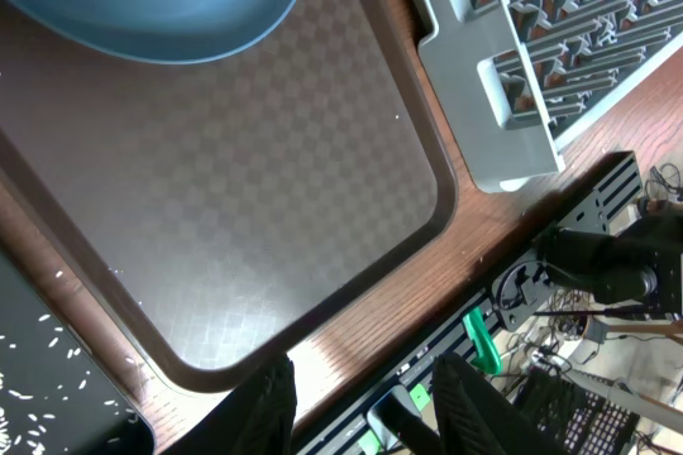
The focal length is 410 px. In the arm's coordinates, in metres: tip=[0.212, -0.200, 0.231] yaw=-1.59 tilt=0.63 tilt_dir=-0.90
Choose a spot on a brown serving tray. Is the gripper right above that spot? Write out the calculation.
Brown serving tray: pixel (232, 182)
Spot straight below the gripper: (199, 251)
Error right in the image ≈ 0.024 m
Error up in the image ≈ 0.051 m
Image right, in the arm's axes = (cos(yaw), sin(yaw)) = (cos(-1.59), sin(-1.59)) = (-0.019, -1.000)
Image up, in the arm's axes = (-sin(yaw), cos(yaw)) = (1.000, -0.019)
Move = error right × image right + error up × image up = 0.024 × (-0.019, -1.000) + 0.051 × (1.000, -0.019) = (0.051, -0.025) m
New position = tip + move = (0.212, -0.200) + (0.051, -0.025) = (0.263, -0.225) m
Distance to move = √(0.051² + (-0.025)²) = 0.057 m
Lined up (within 0.02 m)? 0.057 ≥ 0.02, so no
